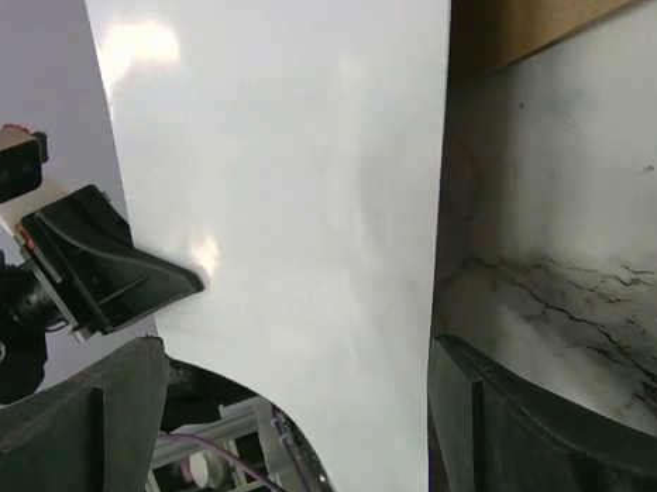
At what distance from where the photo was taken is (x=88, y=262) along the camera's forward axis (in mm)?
386

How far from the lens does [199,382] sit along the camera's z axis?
603 millimetres

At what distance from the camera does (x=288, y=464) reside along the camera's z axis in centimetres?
73.4

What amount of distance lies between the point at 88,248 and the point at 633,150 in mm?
345

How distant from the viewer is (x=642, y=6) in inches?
3.96

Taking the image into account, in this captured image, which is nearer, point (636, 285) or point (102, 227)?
point (636, 285)

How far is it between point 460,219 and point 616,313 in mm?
61

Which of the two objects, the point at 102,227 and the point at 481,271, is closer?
the point at 481,271

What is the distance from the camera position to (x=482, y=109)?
15.0cm

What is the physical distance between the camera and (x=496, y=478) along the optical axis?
92 millimetres

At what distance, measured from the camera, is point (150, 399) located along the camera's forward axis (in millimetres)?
128

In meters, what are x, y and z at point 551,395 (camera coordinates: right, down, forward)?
(0.039, 0.026, 0.096)

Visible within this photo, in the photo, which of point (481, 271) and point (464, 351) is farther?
point (481, 271)

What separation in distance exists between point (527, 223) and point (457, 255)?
1.60 inches

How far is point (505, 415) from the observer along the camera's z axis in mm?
88

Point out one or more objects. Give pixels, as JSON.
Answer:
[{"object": "sheet", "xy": [288, 185]}]

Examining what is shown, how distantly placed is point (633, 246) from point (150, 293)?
318 millimetres

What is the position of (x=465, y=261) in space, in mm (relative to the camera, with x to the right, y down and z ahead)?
(44, 5, 179)
